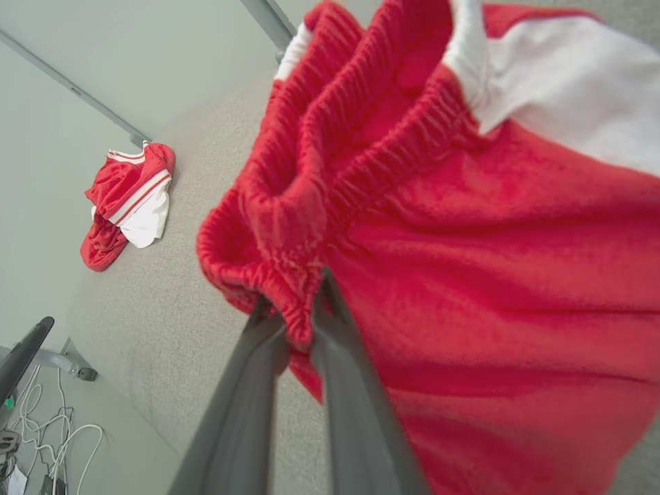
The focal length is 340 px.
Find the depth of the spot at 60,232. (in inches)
42 inches.
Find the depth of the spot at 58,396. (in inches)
44 inches.
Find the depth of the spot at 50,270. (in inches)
41 inches.
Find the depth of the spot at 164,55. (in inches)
33 inches.
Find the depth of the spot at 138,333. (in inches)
14 inches.
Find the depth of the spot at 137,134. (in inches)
49 inches.
